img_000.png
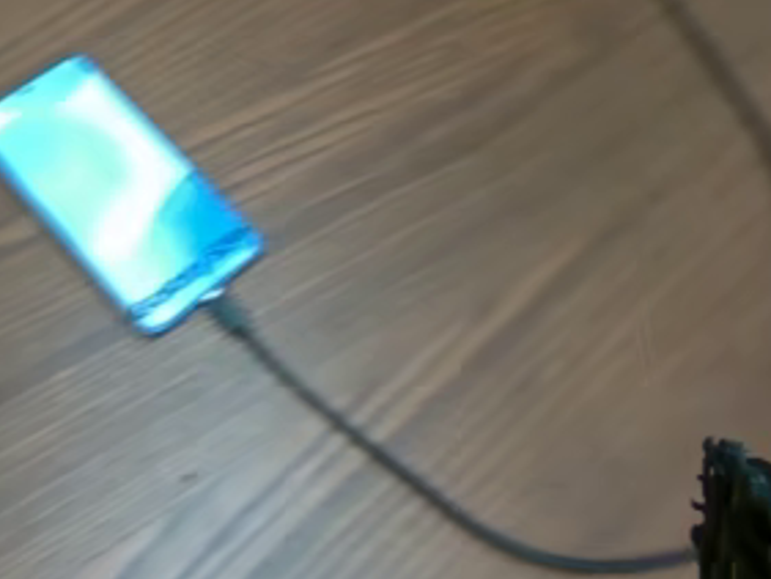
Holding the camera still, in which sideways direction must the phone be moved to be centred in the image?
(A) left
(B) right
(B)
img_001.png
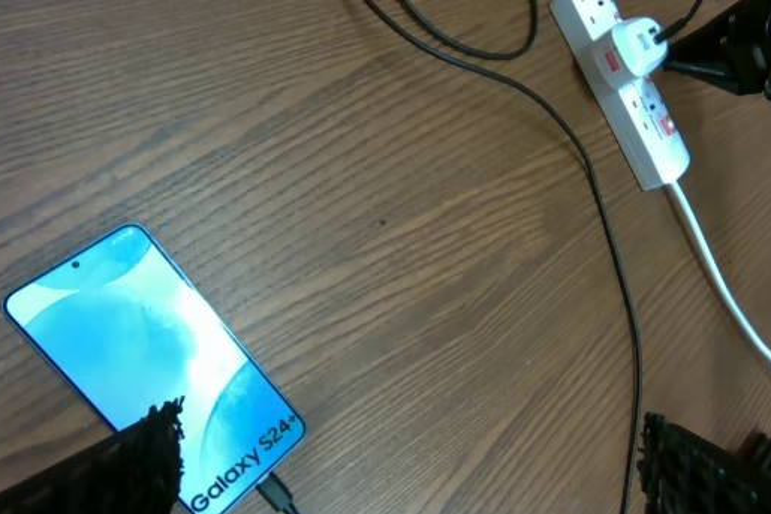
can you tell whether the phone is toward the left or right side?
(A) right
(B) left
(B)
